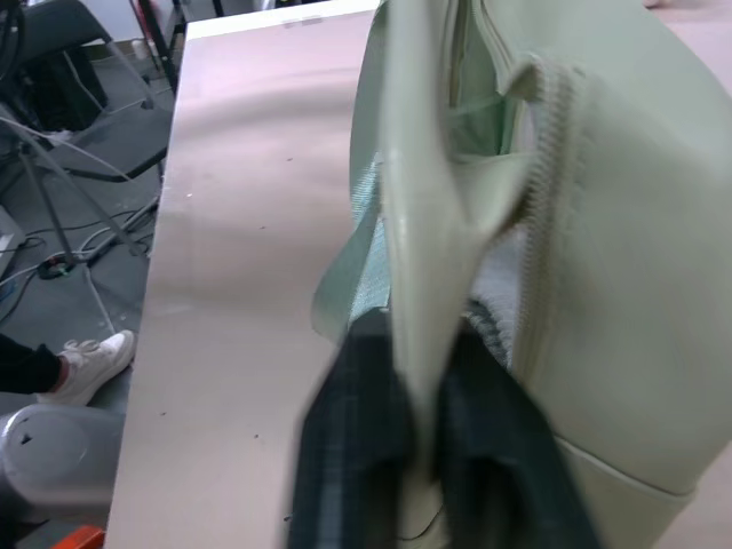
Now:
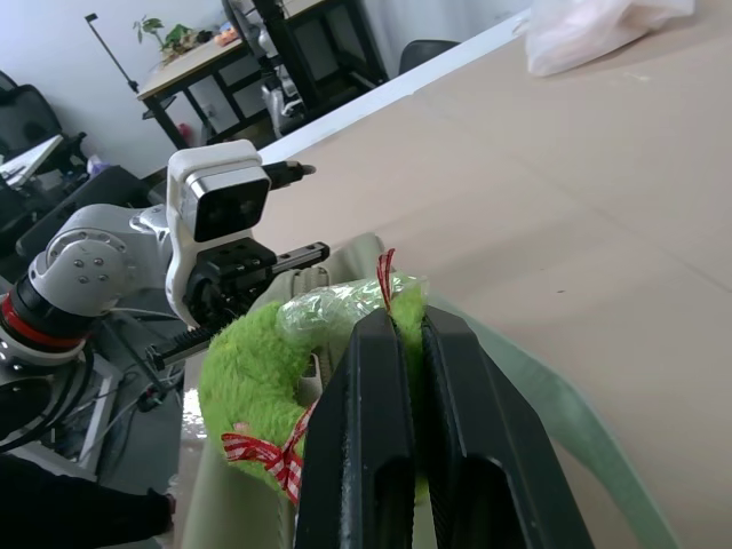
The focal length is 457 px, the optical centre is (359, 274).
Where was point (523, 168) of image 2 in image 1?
hidden
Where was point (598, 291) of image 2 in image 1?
hidden
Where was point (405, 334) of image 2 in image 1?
on the gripper
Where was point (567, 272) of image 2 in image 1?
hidden
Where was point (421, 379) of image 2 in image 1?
on the gripper
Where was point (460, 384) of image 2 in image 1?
on the gripper
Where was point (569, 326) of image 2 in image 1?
hidden
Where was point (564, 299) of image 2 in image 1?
hidden
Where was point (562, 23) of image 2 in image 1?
out of view
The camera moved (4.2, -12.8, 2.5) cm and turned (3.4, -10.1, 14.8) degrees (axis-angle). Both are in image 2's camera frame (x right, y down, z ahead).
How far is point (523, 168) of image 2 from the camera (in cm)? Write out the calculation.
Same point in image 1: hidden, so can't triangulate
Depth by eye ≈ 44.2 cm
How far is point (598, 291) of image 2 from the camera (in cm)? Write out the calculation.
Same point in image 1: hidden, so can't triangulate
Depth by eye ≈ 29.9 cm
